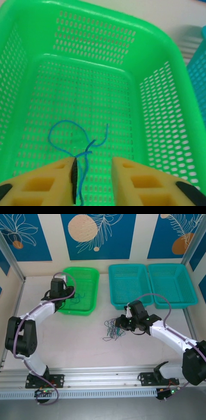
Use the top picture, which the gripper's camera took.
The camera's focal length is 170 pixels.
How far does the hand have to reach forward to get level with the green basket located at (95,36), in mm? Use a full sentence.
The green basket located at (95,36) lies ahead of the gripper tips, along the gripper axis, by 237 mm.
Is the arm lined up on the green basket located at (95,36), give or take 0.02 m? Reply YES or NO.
NO
